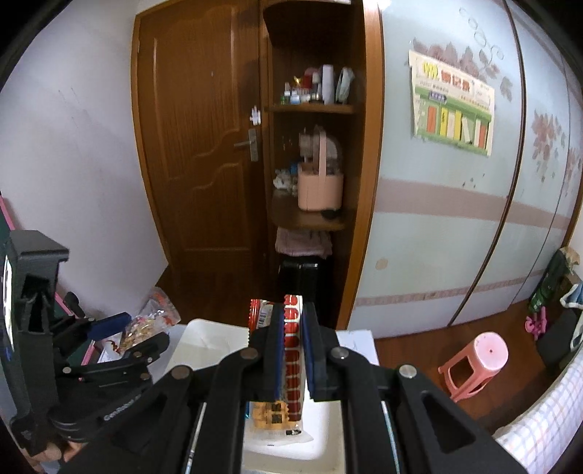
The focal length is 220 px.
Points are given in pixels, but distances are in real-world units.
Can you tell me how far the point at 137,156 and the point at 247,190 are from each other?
0.815 m

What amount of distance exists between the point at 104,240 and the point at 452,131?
1646 mm

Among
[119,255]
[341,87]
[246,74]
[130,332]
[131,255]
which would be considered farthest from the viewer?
[131,255]

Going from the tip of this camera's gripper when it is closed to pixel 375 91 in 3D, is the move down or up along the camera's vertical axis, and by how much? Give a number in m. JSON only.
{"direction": "up", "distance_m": 0.476}

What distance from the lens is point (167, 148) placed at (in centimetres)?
113.9

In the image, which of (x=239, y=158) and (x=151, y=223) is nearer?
(x=239, y=158)

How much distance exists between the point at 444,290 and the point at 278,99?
4.348 ft

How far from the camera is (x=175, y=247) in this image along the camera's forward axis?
5.082 ft

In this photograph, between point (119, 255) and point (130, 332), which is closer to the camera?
point (130, 332)

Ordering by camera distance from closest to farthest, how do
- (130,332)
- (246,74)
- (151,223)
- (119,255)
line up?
1. (130,332)
2. (246,74)
3. (119,255)
4. (151,223)

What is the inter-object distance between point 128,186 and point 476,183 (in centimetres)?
180.5

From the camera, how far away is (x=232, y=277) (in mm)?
1593

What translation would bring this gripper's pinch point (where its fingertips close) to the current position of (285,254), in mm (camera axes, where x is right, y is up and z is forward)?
(-37, 17, 1016)

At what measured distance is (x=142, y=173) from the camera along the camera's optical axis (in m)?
1.190

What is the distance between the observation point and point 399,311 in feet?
3.325

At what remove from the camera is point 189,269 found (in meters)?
1.653

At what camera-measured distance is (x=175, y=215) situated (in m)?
1.402

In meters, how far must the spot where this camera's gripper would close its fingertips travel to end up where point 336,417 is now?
0.318

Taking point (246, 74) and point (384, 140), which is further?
point (246, 74)

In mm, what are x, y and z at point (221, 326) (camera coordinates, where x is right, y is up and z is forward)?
(-132, -141, 383)

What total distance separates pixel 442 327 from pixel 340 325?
76.0cm

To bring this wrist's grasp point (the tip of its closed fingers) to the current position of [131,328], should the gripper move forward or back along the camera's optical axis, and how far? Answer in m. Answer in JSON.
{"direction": "forward", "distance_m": 0.032}

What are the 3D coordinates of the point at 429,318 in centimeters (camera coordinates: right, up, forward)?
(78.8, -38.7, 106.5)

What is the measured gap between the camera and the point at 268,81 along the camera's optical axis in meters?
0.931

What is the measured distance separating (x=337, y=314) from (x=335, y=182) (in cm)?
58.3

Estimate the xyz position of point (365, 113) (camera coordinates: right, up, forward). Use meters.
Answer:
(0.204, 0.381, 0.507)

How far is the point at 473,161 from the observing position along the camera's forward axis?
1.873 feet
